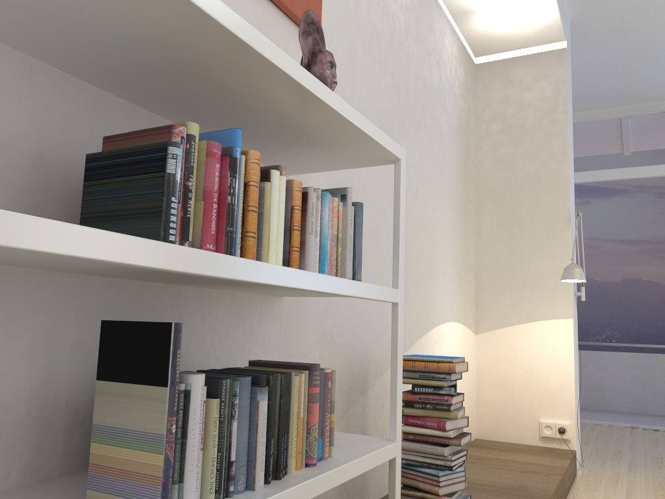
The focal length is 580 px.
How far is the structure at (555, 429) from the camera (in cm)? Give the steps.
Endpoints: (540, 429), (570, 431)
Real span ~ 22.0 cm
Span in the image = sqrt((570 - 540)**2 + (431 - 429)**2) = 30 px
Distance = focal length * real span / span in the image = 580 * 22.0 / 30 = 425.3 cm
